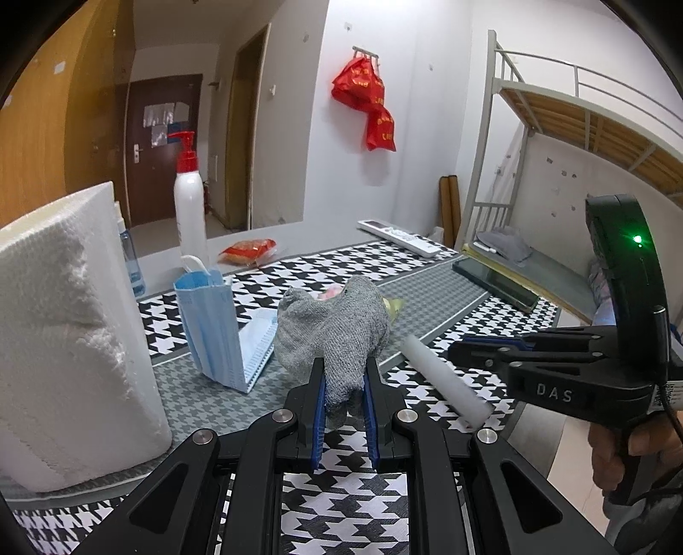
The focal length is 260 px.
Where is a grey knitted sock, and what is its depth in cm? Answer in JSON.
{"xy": [345, 328], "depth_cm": 11.6}
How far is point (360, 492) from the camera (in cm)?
13.3
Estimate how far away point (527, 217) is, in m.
1.755
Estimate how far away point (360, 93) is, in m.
1.077
